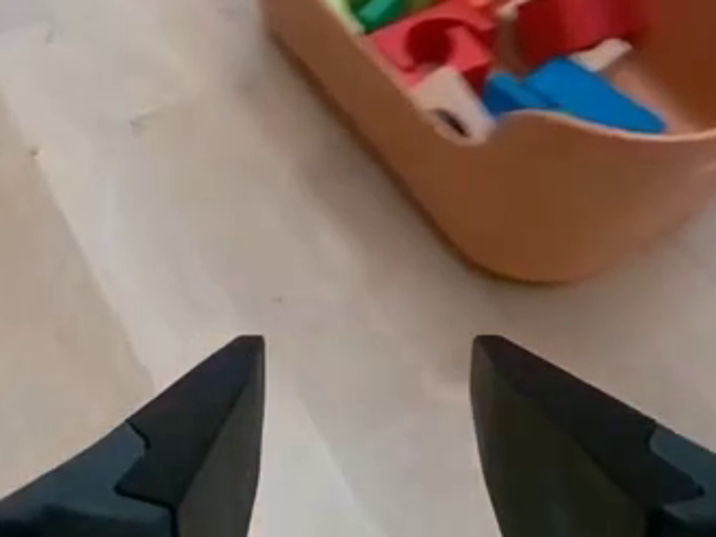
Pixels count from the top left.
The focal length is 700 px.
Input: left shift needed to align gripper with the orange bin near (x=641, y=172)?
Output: No
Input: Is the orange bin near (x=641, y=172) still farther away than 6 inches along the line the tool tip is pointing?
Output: No
